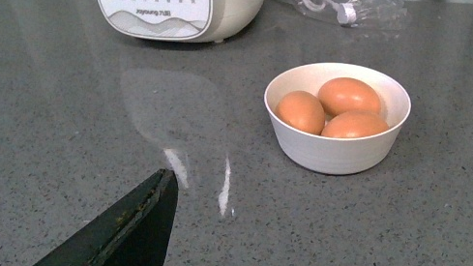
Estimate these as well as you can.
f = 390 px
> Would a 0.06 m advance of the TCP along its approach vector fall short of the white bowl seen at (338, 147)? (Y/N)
Y
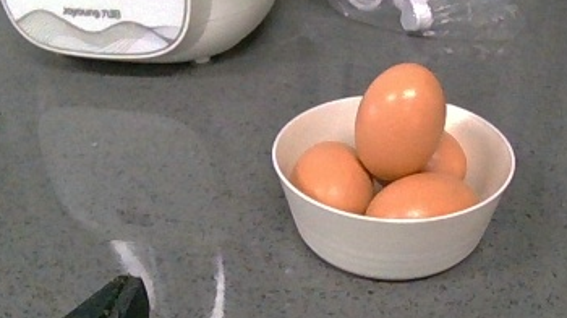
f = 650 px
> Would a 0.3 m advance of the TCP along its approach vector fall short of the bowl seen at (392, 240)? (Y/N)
N
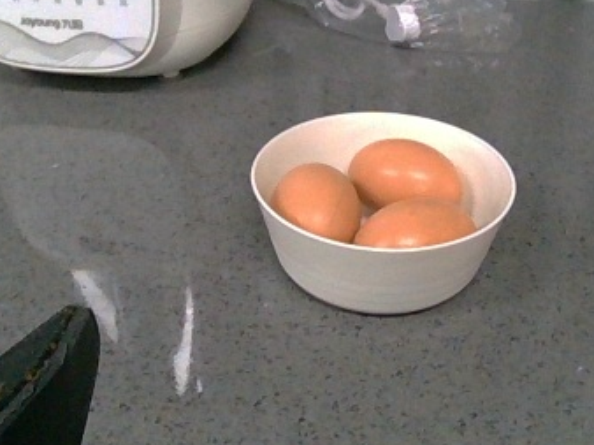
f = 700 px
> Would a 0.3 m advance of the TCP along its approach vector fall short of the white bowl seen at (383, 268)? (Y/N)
N
